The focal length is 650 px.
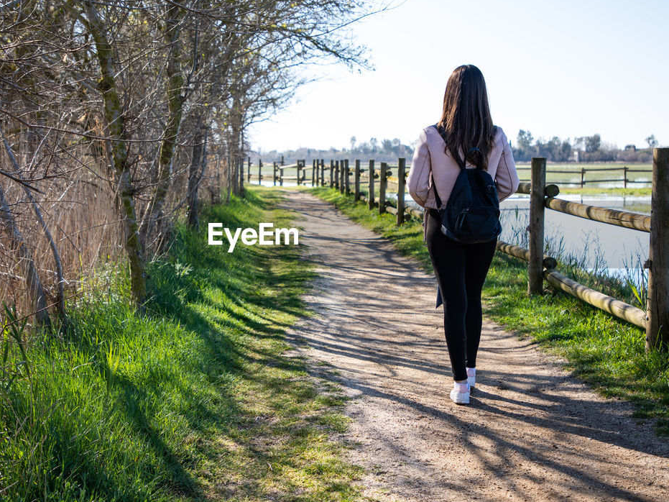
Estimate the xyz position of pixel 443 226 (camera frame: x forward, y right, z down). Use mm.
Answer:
(4252, 711, -159)

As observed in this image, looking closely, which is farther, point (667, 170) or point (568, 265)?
point (568, 265)

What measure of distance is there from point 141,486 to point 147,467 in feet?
0.80

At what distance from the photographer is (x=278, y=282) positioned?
957 centimetres

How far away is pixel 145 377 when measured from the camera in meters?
4.47

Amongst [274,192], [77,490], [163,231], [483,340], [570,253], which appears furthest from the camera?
[274,192]

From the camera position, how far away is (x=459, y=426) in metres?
4.15

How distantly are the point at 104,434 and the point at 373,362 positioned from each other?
8.97 ft

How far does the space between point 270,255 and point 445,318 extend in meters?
8.19

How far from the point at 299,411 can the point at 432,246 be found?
146 centimetres

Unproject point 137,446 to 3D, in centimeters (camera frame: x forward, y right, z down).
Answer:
(348, -106, 105)

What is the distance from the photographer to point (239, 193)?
24.2 meters

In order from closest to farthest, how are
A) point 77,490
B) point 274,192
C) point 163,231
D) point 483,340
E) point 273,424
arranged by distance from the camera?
point 77,490, point 273,424, point 483,340, point 163,231, point 274,192

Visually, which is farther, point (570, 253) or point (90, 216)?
point (570, 253)

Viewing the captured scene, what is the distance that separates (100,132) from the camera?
586 centimetres

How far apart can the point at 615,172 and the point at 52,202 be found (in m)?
57.8

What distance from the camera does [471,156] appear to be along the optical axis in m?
4.18

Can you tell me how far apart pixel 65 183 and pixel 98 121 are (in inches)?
26.5

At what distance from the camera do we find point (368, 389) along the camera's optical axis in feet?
16.1

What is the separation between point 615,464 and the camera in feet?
11.6

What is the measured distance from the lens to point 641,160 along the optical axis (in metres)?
72.8

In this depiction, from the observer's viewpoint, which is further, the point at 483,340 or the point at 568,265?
the point at 568,265

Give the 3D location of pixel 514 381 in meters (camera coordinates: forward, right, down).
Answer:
(5.00, 1.37, 1.00)
